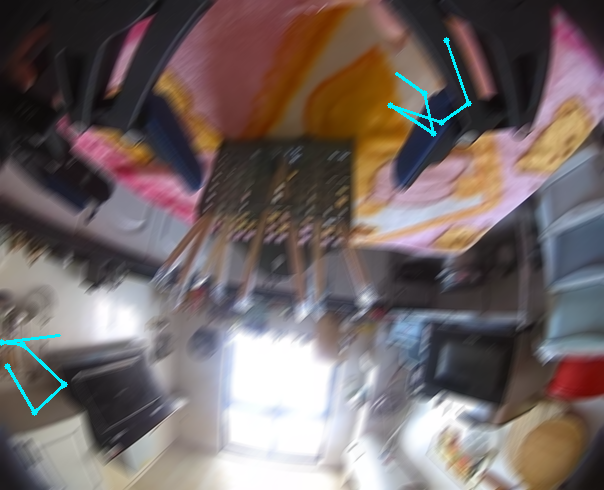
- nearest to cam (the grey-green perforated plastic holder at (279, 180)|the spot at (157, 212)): The grey-green perforated plastic holder at (279, 180).
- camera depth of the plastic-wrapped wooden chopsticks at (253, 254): 27.6 cm.
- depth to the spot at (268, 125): 24.2 cm.
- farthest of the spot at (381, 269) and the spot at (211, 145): The spot at (381, 269).
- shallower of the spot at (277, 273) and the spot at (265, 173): The spot at (265, 173).
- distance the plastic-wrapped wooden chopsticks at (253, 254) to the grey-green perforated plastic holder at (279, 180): 9.3 cm.
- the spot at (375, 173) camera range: 31.2 cm.
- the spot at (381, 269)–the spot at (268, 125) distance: 156.8 cm.
